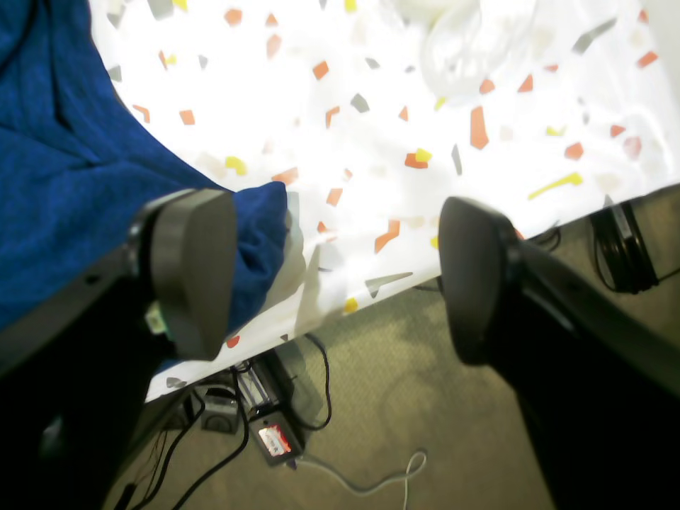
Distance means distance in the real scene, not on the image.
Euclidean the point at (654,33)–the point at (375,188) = 0.16 m
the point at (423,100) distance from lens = 0.20 m
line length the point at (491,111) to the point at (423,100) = 0.03 m
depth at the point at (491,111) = 0.20 m
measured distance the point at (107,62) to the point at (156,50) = 0.03 m
